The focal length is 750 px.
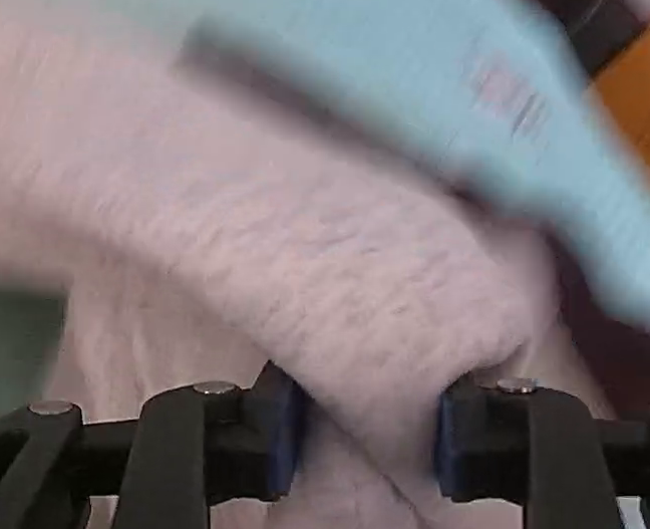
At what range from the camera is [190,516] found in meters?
0.075

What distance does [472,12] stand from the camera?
1.005 metres

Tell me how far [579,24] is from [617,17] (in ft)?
0.304

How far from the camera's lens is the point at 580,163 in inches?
34.61

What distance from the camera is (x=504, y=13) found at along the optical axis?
3.670 ft

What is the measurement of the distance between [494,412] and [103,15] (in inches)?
15.92

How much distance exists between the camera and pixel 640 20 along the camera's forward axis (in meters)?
1.571

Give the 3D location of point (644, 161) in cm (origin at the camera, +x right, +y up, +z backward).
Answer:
(70.3, 21.7, -153.4)

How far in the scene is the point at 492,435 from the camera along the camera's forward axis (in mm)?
103

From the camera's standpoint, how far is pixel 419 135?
62.1 cm

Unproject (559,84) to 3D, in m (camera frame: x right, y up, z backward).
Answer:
(0.352, 0.266, -1.065)

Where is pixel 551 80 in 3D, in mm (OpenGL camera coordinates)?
(332, 266, -1042)

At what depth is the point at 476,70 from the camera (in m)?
0.850

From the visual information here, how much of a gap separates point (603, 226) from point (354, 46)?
0.351 meters

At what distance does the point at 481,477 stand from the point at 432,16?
0.843m

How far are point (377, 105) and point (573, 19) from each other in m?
1.166

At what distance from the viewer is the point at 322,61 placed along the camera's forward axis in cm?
59.2
